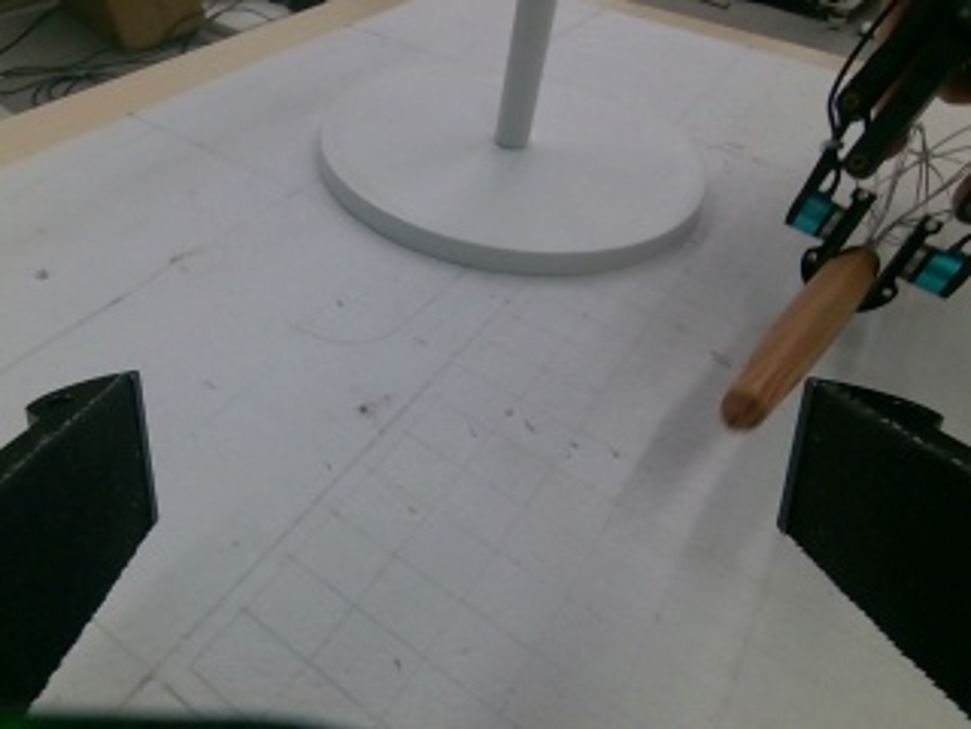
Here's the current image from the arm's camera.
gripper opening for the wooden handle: 0.018 m.
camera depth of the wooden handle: 0.226 m.
